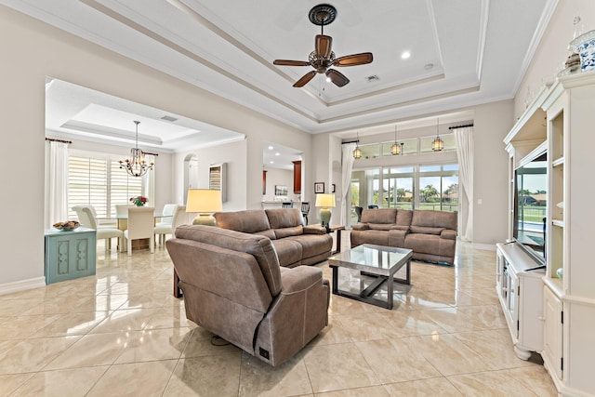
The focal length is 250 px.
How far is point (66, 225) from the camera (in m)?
3.47
